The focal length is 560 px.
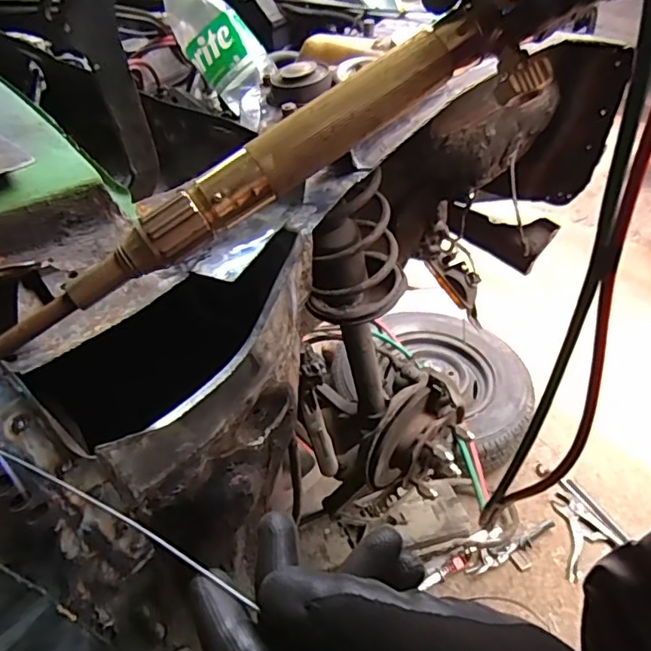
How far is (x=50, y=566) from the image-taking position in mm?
353

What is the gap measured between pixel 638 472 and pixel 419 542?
0.66 metres

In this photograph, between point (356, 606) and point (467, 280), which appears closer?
point (356, 606)

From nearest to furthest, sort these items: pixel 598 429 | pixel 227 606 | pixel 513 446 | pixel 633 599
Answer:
pixel 227 606
pixel 633 599
pixel 513 446
pixel 598 429

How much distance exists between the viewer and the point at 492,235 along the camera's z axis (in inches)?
47.61

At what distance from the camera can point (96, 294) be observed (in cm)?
24.2

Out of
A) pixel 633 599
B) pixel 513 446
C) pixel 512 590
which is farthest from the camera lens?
pixel 513 446

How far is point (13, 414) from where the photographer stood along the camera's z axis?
0.940 ft

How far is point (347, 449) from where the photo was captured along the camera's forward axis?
1.01m

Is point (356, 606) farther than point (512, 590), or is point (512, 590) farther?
point (512, 590)

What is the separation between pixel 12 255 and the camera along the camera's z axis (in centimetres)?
30.8

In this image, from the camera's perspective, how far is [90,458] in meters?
0.34

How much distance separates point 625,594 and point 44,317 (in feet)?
2.35

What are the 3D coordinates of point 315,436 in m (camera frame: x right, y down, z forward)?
(-0.011, 0.117, 0.598)

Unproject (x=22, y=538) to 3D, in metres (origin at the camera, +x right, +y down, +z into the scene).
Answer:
(-0.173, 0.121, 0.325)

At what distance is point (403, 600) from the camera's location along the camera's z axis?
198mm

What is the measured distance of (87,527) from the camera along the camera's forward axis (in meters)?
0.37

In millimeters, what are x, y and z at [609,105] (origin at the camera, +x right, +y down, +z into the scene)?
(450, -349, 879)

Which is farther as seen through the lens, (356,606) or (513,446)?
(513,446)

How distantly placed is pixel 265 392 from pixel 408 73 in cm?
29.8

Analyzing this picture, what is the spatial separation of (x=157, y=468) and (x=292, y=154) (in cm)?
25.9

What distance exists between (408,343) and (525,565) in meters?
0.64

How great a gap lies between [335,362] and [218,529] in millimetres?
1099
